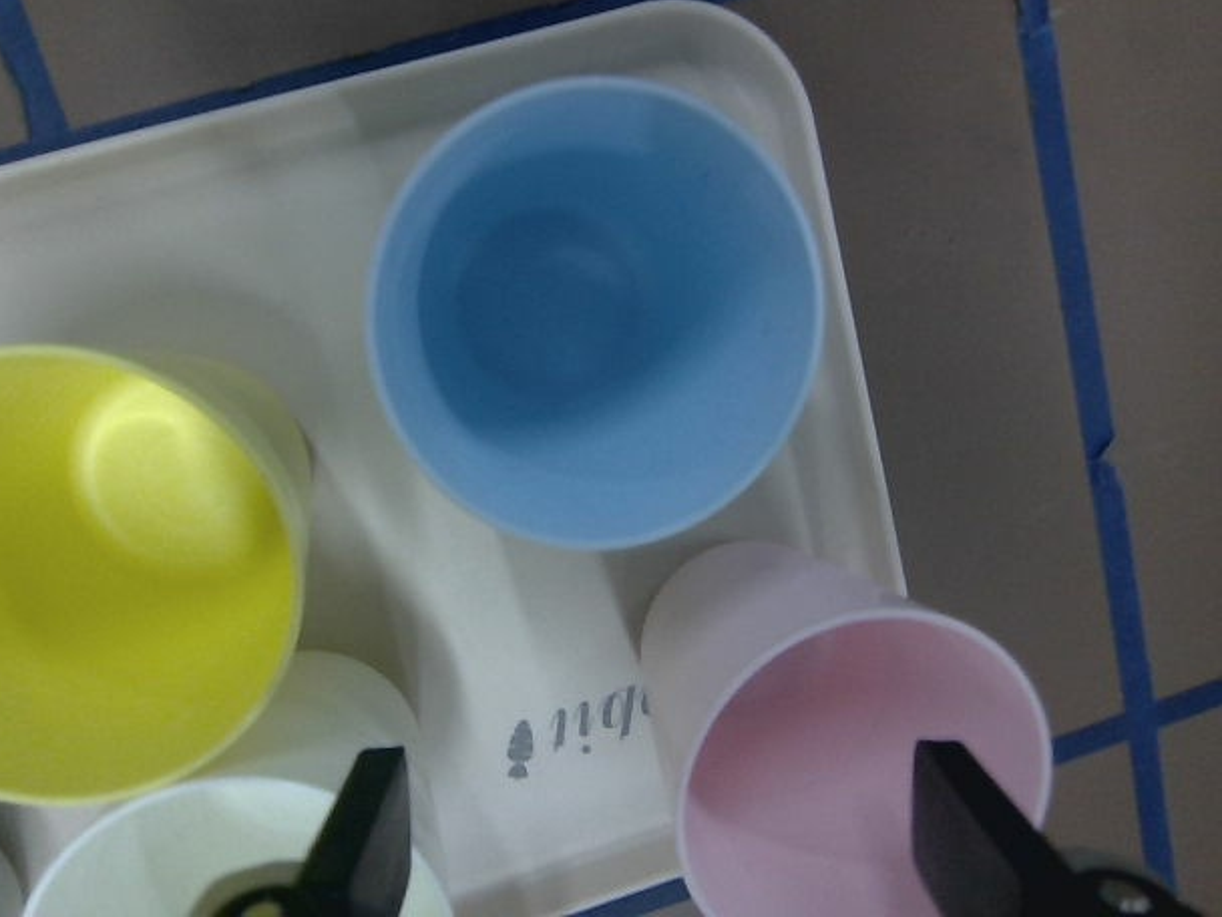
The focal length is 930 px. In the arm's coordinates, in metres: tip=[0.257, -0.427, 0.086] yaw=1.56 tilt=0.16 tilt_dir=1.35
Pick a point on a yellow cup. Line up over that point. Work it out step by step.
Yellow cup: pixel (107, 578)
Spot straight below the gripper: (580, 605)
Offset right in the picture ≈ -0.110 m
Offset up in the picture ≈ 0.022 m
Picture right, in the arm's axes = (cos(yaw), sin(yaw)) = (cos(1.56), sin(1.56)) = (0.011, 1.000)
Picture up, in the arm's axes = (-sin(yaw), cos(yaw)) = (-1.000, 0.011)
Move = offset right * picture right + offset up * picture up = -0.110 * (0.011, 1.000) + 0.022 * (-1.000, 0.011) = (-0.023, -0.110) m
New position = tip + move = (0.257, -0.427) + (-0.023, -0.110) = (0.234, -0.537) m
Distance to move = sqrt((-0.023)^2 + (-0.110)^2) = 0.112 m
Lined up before moving (within 0.02 m)? 0.112 >= 0.02, so no
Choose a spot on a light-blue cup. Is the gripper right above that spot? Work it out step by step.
Light-blue cup: pixel (599, 314)
Spot straight below the gripper: (580, 605)
Offset right in the picture ≈ 0.006 m
Offset up in the picture ≈ 0.077 m
Picture right, in the arm's axes = (cos(yaw), sin(yaw)) = (cos(1.56), sin(1.56)) = (0.011, 1.000)
Picture up, in the arm's axes = (-sin(yaw), cos(yaw)) = (-1.000, 0.011)
Move = offset right * picture right + offset up * picture up = 0.006 * (0.011, 1.000) + 0.077 * (-1.000, 0.011) = (-0.077, 0.007) m
New position = tip + move = (0.257, -0.427) + (-0.077, 0.007) = (0.180, -0.420) m
Distance to move = sqrt((-0.077)^2 + 0.007^2) = 0.077 m
Lined up (within 0.02 m)? 0.077 >= 0.02, so no
